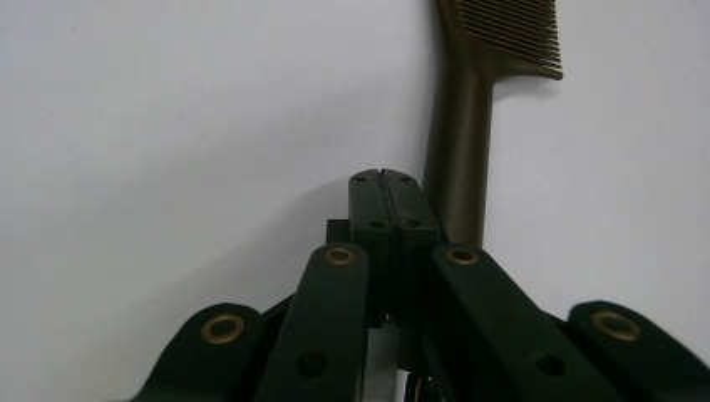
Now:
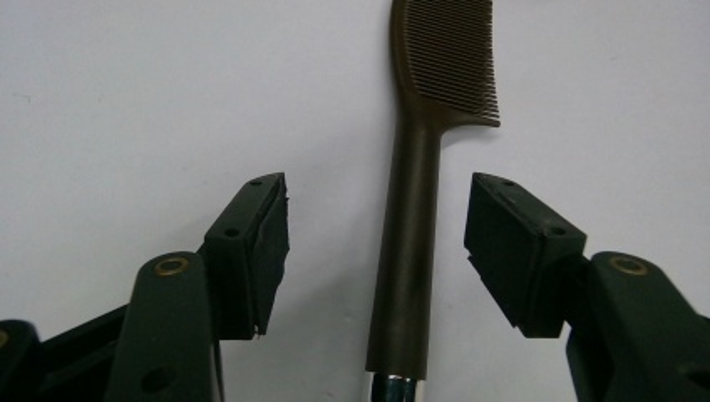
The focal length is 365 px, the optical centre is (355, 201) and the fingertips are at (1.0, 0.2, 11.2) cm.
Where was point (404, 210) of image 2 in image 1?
[450, 172]
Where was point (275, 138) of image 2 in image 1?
[291, 83]
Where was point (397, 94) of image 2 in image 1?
[440, 32]
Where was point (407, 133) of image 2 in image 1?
[454, 79]
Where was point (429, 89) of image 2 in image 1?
[482, 30]
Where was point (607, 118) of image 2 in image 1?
[686, 72]
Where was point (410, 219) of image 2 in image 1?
[458, 184]
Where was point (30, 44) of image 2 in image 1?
out of view
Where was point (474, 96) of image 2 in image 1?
[536, 42]
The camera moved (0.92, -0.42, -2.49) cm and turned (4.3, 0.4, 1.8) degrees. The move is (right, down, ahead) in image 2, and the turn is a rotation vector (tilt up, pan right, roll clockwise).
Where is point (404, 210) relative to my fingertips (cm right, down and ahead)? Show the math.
Match in image 1: (450, 172)
Lens distortion: small
Corrected for the turn = (450, 172) rotated by (-4.3, -0.4, -1.8) degrees = (446, 197)
Disparity in x = 446 - 404 = 42 px
Pixels from centre = 446 - 355 = 91 px
Depth = (focal length * move right - pixels from centre * move ahead) / disparity = (365 * 0.92 - 91 * (-2.49)) / 42 = (335.8 - (-226.59)) / 42 = 562.39 / 42 = 13.4 cm
Right of the camera = (x - centre x) * depth / focal length = (404 - 355) * 13.4 / 365 = 1.8 cm
Down from the camera = (y - centre y) * depth / focal length = (210 - 201) * 13.4 / 365 = 0.3 cm
Offset = (right, down, depth) - fingertips = (1.8, 0.3, 13.4) - (1.0, 0.2, 11.2) = (0.8, 0.1, 2.2) cm
Would the fingertips close on that exact spot? no
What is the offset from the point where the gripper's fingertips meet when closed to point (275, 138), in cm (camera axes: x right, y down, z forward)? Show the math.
Match in image 1: (291, 83)
Lens distortion: small
Corrected for the turn = (291, 83) rotated by (-4.3, -0.4, -1.8) degrees = (287, 115)
Disparity in y = 115 - 138 = -23 px
Pixels from centre = 115 - 201 = -86 px
Depth = (focal length * move down - pixels from centre * move ahead) / disparity = (365 * (-0.42) - (-86) * (-2.49)) / (-23) = (-153.3 - 214.14) / (-23) = -367.44 / (-23) = 16.0 cm
Right of the camera = (x - centre x) * depth / focal length = (275 - 355) * 16.0 / 365 = -3.5 cm
Down from the camera = (y - centre y) * depth / focal length = (138 - 201) * 16.0 / 365 = -2.8 cm
Offset = (right, down, depth) - fingertips = (-3.5, -2.8, 16.0) - (1.0, 0.2, 11.2) = (-4.5, -3.0, 4.8) cm
Would the fingertips close on that exact spot? no
